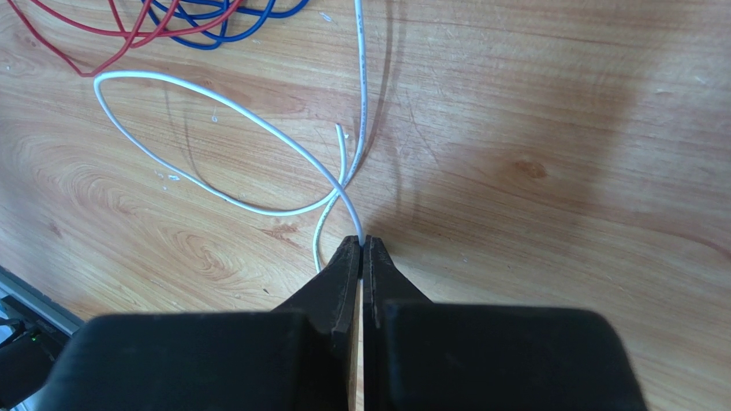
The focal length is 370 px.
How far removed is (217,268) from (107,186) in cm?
9.9

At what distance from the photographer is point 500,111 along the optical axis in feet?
0.361

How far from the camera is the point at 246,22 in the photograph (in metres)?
0.139

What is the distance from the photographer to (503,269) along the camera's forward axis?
0.130 m

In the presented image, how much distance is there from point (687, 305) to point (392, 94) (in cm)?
10.8

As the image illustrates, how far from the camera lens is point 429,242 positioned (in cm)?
14.0

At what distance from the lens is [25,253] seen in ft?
1.230

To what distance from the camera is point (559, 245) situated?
118 millimetres

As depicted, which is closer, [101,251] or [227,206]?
[227,206]

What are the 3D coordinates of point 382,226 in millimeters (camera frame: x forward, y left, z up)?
(147, -7, -8)

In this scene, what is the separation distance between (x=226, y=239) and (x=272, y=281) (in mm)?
34

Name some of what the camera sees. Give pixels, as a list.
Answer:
- white cable (350, 205)

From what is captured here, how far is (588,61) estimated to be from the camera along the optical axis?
0.095 m

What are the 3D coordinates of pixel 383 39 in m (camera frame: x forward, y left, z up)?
(0.117, -0.006, 0.053)

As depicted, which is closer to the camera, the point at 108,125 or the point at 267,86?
the point at 267,86

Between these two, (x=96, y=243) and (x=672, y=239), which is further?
(x=96, y=243)

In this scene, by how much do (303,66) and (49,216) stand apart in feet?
0.995

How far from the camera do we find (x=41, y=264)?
1.196 ft
